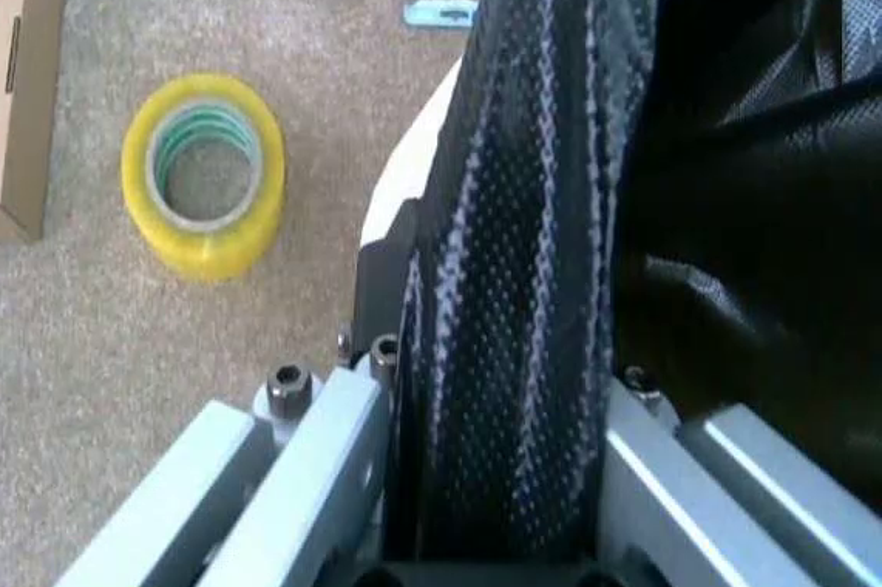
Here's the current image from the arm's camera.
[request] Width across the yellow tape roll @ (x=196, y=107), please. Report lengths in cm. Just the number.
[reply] 11.8
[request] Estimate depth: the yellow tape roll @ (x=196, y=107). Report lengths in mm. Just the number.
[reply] 401
